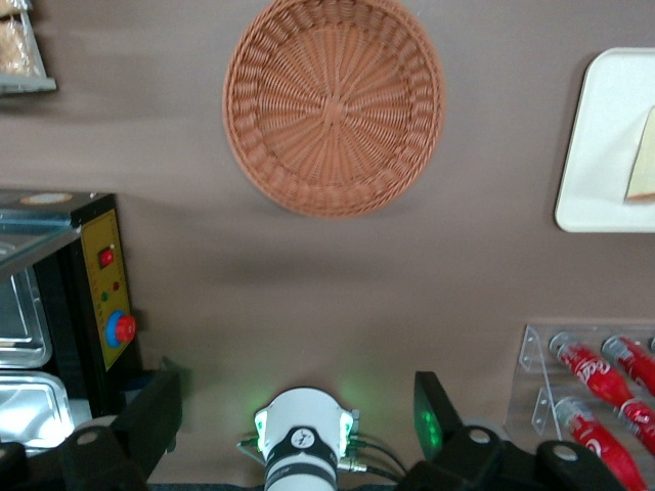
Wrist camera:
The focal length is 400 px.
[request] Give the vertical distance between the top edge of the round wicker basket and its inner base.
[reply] around 4.4 cm
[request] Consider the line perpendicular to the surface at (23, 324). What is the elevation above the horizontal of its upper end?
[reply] around 87 degrees
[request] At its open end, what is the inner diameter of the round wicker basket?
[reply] around 27.8 cm
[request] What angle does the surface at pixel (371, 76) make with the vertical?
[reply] around 89 degrees
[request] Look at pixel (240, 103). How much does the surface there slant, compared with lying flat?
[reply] around 55 degrees
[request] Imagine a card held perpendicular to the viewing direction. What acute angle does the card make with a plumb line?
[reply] around 70 degrees
